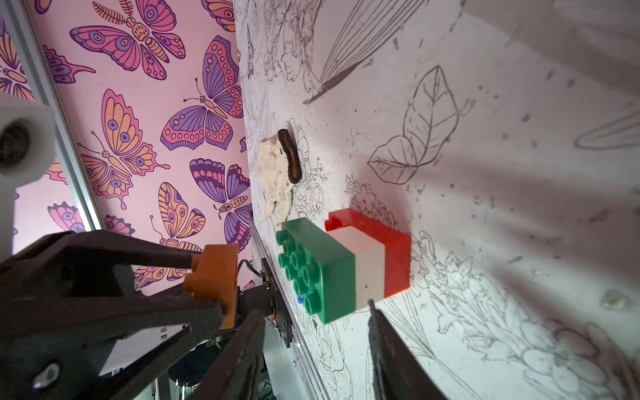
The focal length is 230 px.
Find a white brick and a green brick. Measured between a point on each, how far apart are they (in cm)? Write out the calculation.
White brick: pixel (367, 249), depth ≈ 11.6 cm
Green brick: pixel (316, 261), depth ≈ 10.9 cm
Gap in the image plane ≈ 2.7 cm
Depth gap = 11.6 − 10.9 = 0.7 cm
Straight-line distance = √(gap in the image plane² + depth gap²) = √(2.7² + 0.7²) = 2.8 cm
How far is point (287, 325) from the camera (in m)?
0.42
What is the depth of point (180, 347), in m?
0.11
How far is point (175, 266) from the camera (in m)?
0.14
